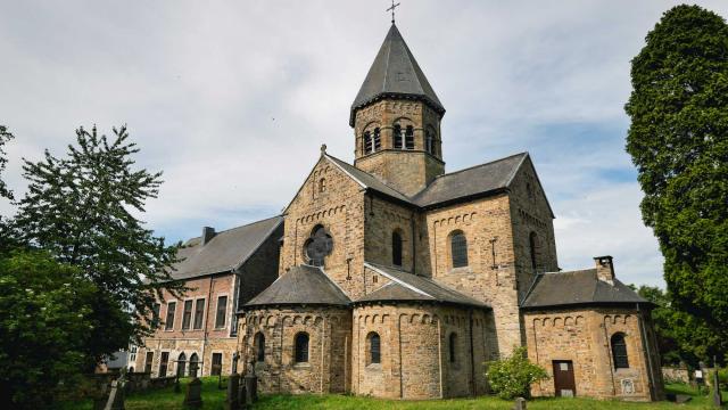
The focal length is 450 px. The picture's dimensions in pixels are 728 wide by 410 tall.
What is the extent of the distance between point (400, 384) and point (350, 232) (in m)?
7.51

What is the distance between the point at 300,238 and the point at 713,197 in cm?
1790

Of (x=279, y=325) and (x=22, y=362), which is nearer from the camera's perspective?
(x=22, y=362)

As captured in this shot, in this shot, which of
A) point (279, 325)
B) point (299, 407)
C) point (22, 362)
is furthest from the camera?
point (279, 325)

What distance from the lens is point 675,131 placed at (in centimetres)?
1708

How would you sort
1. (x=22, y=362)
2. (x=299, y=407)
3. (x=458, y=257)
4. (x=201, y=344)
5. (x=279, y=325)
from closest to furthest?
(x=22, y=362) < (x=299, y=407) < (x=279, y=325) < (x=458, y=257) < (x=201, y=344)

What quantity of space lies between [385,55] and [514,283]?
18740 mm

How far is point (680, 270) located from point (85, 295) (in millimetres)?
20598

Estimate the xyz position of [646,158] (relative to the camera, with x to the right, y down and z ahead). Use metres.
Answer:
(11.25, -1.83, 17.98)

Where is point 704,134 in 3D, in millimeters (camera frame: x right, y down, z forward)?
(12392, -2545, 16438)

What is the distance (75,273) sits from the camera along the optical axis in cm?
1510

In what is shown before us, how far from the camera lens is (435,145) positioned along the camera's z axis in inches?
1171

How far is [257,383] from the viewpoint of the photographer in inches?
731

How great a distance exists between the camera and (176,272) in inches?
1372

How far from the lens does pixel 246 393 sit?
1683 cm

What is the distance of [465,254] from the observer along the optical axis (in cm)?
2308

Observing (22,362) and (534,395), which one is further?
(534,395)

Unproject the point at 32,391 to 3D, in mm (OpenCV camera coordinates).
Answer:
(-9453, 5302, 12883)

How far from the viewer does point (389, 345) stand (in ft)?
57.9

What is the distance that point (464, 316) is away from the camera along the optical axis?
19.7 meters

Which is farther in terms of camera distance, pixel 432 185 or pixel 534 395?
pixel 432 185

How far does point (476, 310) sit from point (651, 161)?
30.9ft

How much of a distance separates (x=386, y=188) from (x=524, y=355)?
36.5 ft
